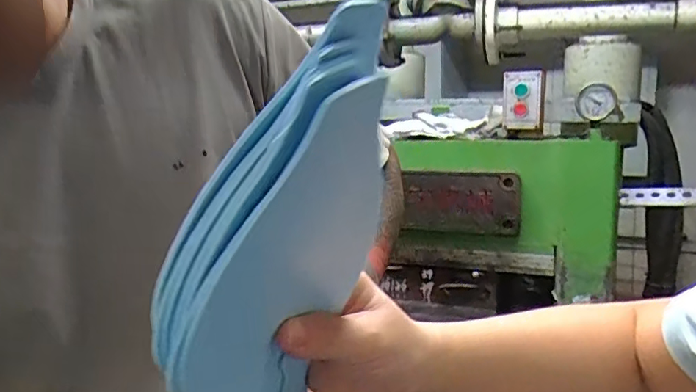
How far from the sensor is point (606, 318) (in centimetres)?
39.4

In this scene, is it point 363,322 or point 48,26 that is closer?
point 363,322

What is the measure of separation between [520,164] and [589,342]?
0.706 m

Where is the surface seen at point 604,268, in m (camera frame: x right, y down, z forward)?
(0.484, 0.136, 1.054)

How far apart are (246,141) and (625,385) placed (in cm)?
33.1

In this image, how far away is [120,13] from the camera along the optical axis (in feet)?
1.627

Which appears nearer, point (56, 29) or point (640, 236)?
point (56, 29)

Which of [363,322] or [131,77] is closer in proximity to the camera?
[363,322]

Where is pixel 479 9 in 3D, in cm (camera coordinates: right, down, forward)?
(28.2, -40.0, 119.8)

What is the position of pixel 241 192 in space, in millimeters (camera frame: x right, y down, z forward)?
(-30, -1, 159)

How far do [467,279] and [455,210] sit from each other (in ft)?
0.501

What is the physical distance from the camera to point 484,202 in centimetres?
108.4

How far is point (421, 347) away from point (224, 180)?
190 mm

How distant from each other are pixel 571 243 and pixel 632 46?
72.9 cm

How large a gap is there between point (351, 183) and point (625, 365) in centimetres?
26.5

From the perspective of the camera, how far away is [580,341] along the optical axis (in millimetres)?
370

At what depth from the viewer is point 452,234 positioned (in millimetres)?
1117

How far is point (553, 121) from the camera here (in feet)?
3.874

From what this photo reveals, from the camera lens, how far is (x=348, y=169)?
0.695 ft

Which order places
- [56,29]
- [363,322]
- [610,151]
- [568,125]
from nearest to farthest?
[363,322] → [56,29] → [610,151] → [568,125]

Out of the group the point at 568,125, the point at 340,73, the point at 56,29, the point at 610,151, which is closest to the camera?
the point at 340,73

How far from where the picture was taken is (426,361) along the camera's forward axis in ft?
1.033

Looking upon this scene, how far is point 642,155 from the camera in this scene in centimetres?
169.9
